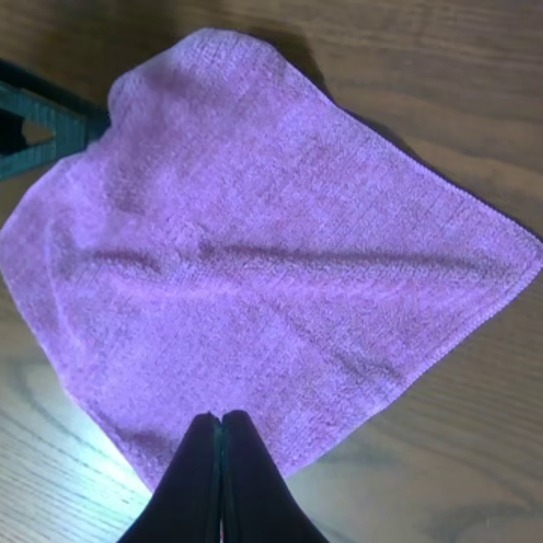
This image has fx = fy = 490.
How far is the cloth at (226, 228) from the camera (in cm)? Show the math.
True span ≈ 29.5 cm
Opposite edges: (110, 96), (382, 406)
Span in the image = √((382 - 110)² + (406 - 96)²) = 412 px
Depth = focal length × true span / span in the image = 490 × 29.5 / 412 = 35.1 cm
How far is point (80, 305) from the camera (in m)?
0.378
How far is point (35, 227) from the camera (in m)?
0.393
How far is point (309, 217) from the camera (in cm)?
33.3
